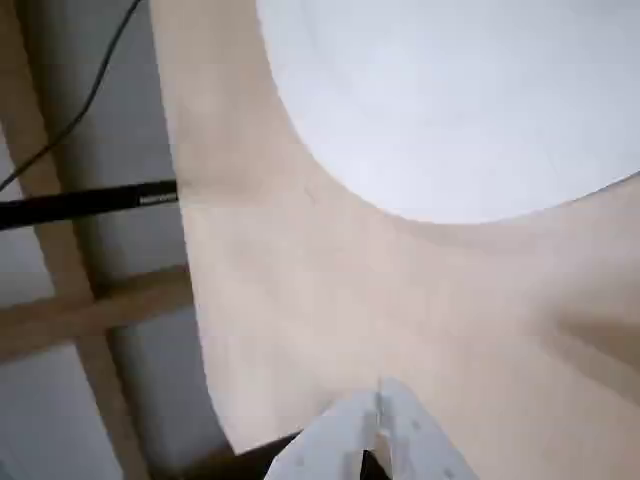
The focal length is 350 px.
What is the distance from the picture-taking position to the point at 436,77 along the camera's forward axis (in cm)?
9.6

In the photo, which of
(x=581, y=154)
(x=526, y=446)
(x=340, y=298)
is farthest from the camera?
(x=340, y=298)

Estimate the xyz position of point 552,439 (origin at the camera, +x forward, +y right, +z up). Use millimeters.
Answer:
(97, 74, -50)

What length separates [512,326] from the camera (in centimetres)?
9.9

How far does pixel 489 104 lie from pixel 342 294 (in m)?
0.096

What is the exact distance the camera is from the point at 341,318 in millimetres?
166

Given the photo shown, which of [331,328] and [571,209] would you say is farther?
[331,328]

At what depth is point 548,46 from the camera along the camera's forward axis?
7.4cm

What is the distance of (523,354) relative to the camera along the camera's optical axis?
99mm

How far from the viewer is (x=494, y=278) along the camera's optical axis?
0.328ft

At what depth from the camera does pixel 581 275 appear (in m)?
0.083

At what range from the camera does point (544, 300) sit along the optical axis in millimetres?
91

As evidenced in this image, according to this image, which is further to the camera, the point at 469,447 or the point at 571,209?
the point at 469,447

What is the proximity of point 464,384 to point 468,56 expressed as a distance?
0.323 feet

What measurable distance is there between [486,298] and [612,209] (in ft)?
0.124

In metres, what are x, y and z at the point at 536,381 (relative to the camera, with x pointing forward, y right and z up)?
(0.097, 0.068, -0.033)

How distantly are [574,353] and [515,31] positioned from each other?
7.9 cm

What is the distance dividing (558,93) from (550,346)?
63mm

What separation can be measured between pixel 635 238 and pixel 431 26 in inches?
2.84

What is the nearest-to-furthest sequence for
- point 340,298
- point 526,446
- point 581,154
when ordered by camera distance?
1. point 581,154
2. point 526,446
3. point 340,298

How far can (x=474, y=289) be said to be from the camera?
0.347 feet

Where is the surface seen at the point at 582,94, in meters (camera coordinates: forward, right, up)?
(0.071, 0.060, 0.035)
